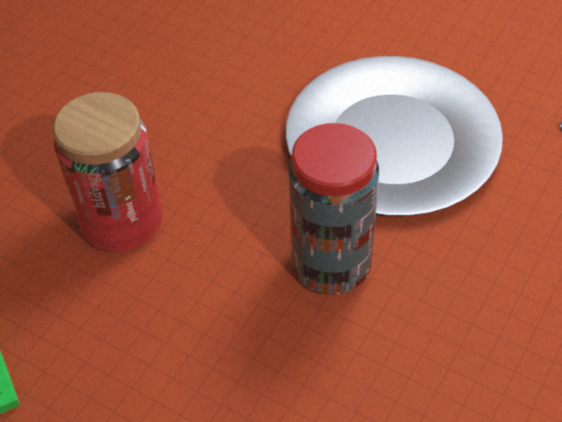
**Range to the jar seen at (x=333, y=207)? I need it in cm.**
69.8 cm.

**How much extra depth does the plate seen at (x=408, y=127) have over the spot at pixel (x=510, y=333)? I need it in cm.**
14.0 cm.

**I want the one farther from the camera, the spot at pixel (x=62, y=2) or the spot at pixel (x=384, y=194).**
The spot at pixel (x=62, y=2).

**Pick the nearer of the spot at pixel (x=401, y=362) and the spot at pixel (x=46, y=119).**
The spot at pixel (x=401, y=362).

**How much further from the lens than the spot at pixel (x=307, y=162) is the spot at pixel (x=51, y=183)? I need it in cm.**
18.8 cm.

**dist the jar seen at (x=333, y=207) to the plate seen at (x=408, y=127)? I need it in cm.**
24.1 cm.

